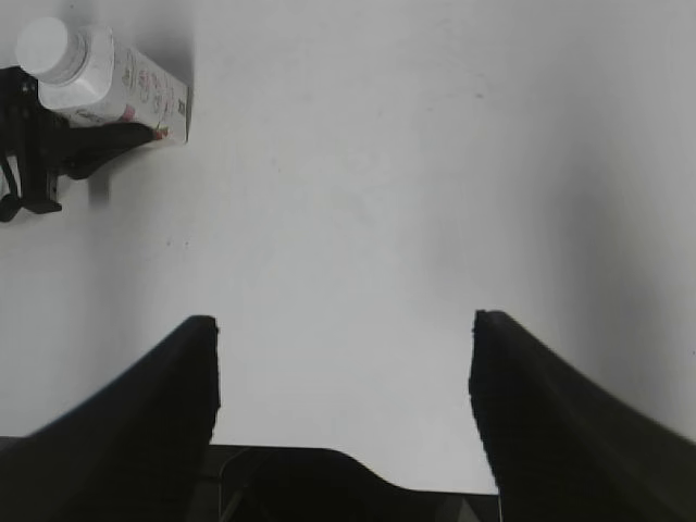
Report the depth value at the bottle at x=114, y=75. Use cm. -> 34 cm
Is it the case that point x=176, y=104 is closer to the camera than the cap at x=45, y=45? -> no
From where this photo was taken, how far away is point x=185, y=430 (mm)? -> 100 mm
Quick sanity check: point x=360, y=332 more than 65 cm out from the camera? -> no
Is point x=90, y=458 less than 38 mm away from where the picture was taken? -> no
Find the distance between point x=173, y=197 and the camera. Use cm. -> 44 cm
